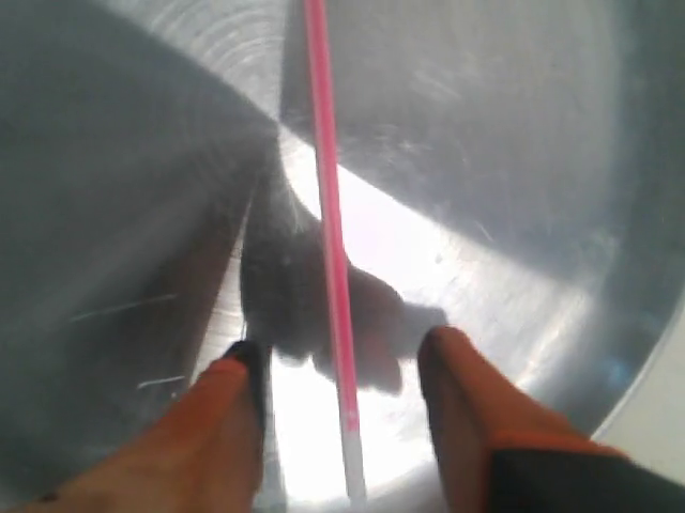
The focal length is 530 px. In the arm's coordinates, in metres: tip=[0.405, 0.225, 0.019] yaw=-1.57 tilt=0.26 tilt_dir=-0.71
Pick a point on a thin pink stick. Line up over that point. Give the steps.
Thin pink stick: at (322, 64)
Going straight down, the gripper lands at: (324, 330)
Error right in the picture ≈ -0.002 m
Error up in the picture ≈ 0.075 m
Picture right, in the arm's axes = (cos(yaw), sin(yaw)) = (cos(-1.57), sin(-1.57)) = (0.001, -1.000)
Picture up, in the arm's axes = (-sin(yaw), cos(yaw)) = (1.000, 0.001)
Move = error right × picture right + error up × picture up = -0.002 × (0.001, -1.000) + 0.075 × (1.000, 0.001) = (0.075, 0.002) m
Goal = tip + move = (0.405, 0.225) + (0.075, 0.002) = (0.480, 0.227) m
Length of the move = √(0.075² + 0.002²) = 0.075 m
Already lined up (within 0.02 m)? 0.075 ≥ 0.02, so no
